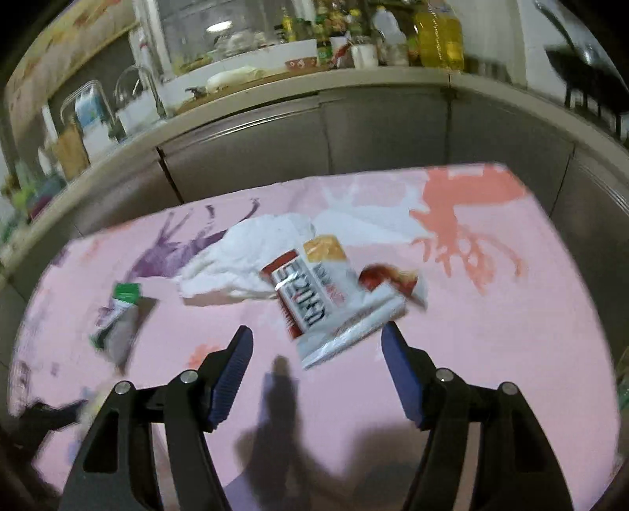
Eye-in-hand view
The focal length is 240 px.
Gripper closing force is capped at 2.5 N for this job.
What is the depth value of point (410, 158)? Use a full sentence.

From where the picture was taken, point (410, 158) is about 60.5 centimetres away.

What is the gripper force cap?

The gripper force is capped at 2.5 N.

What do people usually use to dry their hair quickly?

A hair dryer

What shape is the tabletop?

Round

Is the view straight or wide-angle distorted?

Wide-angle, with fisheye distortion

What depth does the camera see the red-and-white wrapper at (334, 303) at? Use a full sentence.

From the look of it, the red-and-white wrapper at (334, 303) is 14.1 centimetres from the camera.

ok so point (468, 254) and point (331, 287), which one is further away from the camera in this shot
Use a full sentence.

Between point (468, 254) and point (331, 287), the more distant from the lens is point (468, 254).

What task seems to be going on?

Clearing wrappers off a table

